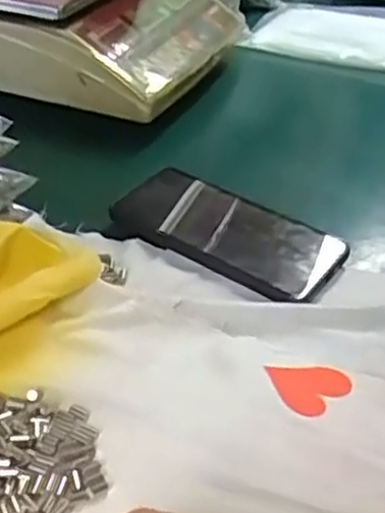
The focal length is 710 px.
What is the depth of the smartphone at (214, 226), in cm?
51.6
